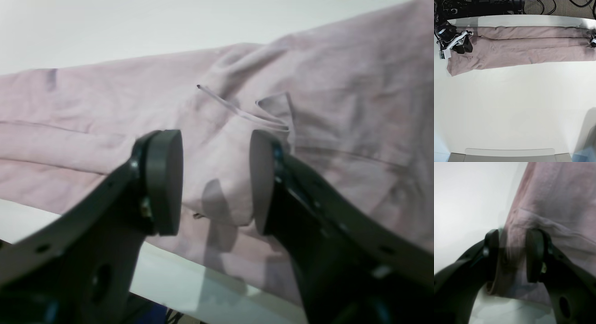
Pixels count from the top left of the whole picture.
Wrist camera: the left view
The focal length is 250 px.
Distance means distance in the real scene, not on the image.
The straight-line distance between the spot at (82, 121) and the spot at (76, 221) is twenty-one centimetres.
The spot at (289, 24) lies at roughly twenty-one centimetres from the camera.
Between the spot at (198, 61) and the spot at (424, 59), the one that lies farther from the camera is the spot at (198, 61).
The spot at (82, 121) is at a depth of twenty-four centimetres.
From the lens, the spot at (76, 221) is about six centimetres away.
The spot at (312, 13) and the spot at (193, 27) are eleven centimetres apart.
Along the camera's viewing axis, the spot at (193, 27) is twenty-four centimetres out.
